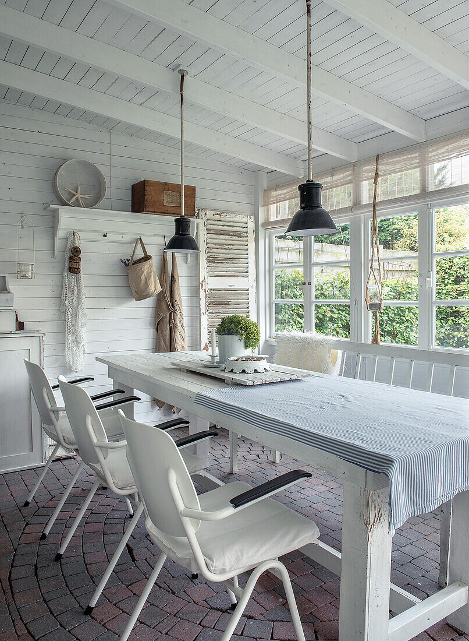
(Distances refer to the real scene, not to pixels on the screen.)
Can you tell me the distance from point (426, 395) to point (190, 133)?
123 inches

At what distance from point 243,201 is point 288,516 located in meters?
4.02

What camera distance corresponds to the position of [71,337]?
4.07 metres

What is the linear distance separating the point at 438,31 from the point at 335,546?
2.84 metres

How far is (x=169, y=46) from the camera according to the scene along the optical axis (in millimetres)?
3051

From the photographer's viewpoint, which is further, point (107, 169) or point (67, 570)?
point (107, 169)

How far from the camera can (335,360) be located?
3.52 metres

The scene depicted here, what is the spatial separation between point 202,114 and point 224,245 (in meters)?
1.38

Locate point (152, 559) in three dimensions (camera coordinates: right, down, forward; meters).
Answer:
(-0.41, 1.19, 2.36)

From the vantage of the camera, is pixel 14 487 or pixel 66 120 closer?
pixel 14 487

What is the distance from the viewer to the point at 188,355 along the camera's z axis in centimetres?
366

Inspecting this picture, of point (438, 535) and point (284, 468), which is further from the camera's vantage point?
point (284, 468)

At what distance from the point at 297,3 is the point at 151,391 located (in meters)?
2.24

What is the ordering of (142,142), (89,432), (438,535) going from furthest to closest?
(142,142) > (438,535) > (89,432)

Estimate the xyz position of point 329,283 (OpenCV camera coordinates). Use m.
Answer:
(0.92, -0.36, 4.55)

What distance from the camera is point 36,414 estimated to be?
144 inches

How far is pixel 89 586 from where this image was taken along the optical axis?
2.15m

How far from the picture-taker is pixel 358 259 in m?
4.21

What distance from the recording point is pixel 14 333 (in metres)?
3.57

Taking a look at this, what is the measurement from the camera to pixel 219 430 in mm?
4688

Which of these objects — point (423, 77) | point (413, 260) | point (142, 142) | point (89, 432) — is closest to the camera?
point (89, 432)

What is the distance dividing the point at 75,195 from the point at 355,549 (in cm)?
362

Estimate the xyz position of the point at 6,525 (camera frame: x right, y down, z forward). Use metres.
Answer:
(-1.34, 1.20, 2.77)
